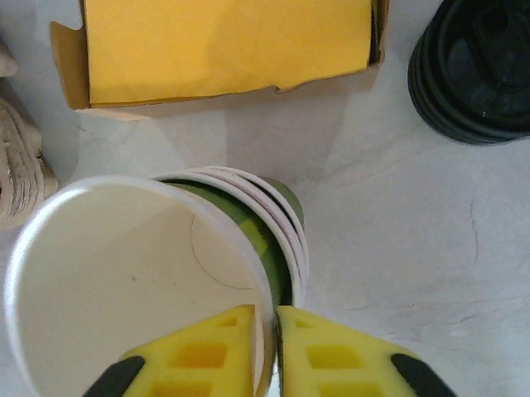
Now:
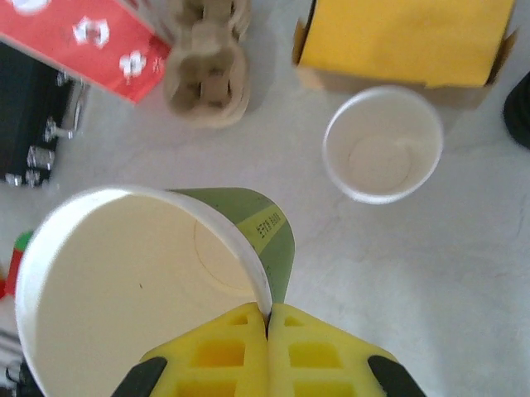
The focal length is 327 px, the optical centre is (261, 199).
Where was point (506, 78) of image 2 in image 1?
[400, 31]
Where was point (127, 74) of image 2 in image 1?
out of view
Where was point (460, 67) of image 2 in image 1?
[323, 41]
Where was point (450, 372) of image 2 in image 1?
out of view
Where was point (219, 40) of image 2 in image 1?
out of view
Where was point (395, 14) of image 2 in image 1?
out of view
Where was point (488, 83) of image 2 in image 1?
[372, 64]
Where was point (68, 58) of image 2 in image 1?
out of view
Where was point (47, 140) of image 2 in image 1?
out of view
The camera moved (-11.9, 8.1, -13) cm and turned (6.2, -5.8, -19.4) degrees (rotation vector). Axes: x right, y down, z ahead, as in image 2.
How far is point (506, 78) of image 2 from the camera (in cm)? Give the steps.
In image 1: (400, 31)
Lens distortion: small
Without the rotation = (400, 31) rotated by (-6.2, 5.8, 19.4) degrees = (478, 126)
Disparity in y = 126 - 78 = 48 px
Pixels from centre = 126 - 199 = -73 px
Depth = (focal length * move down - pixels from centre * move ahead) / disparity = (327 * 8.1 - (-73) * (-13)) / 48 = (2648.7 - 949) / 48 = 1699.7 / 48 = 35.4 cm
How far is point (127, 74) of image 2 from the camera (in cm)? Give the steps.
In image 1: out of view, so can't triangulate
Estimated depth ≈ 45.5 cm
